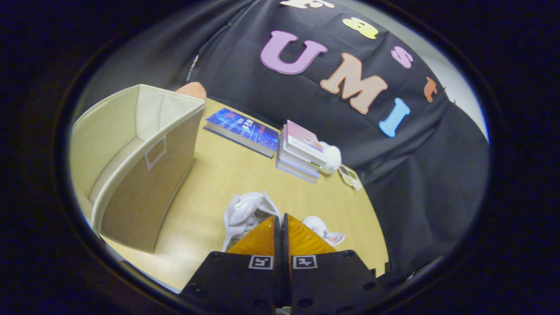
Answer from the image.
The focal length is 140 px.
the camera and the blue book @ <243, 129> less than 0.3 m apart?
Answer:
No
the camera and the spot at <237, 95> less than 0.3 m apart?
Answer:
No
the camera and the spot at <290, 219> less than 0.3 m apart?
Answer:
Yes
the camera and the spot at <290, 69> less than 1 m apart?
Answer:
Yes
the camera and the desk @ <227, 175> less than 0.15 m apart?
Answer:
No
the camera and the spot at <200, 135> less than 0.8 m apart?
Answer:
Yes
